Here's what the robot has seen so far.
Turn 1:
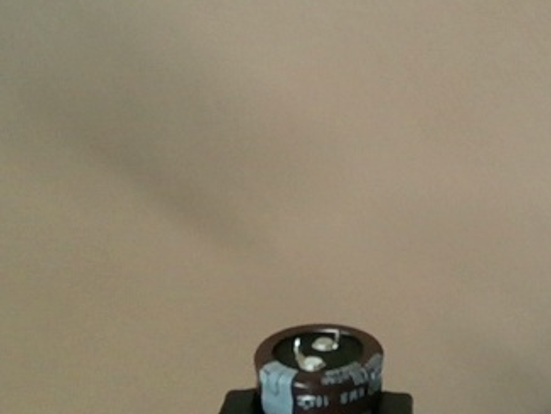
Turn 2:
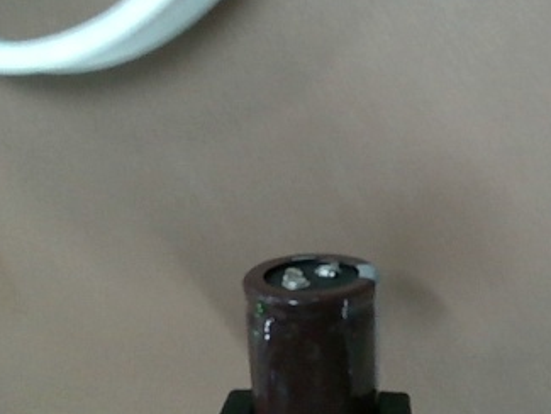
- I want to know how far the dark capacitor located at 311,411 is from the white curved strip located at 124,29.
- 106 mm.
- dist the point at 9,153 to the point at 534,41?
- 165 mm.
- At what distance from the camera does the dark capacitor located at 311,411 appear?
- 138 mm.
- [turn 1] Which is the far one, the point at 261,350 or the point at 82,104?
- The point at 82,104.
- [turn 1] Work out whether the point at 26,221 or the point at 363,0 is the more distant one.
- The point at 26,221.
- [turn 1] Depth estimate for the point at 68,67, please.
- 313 mm.
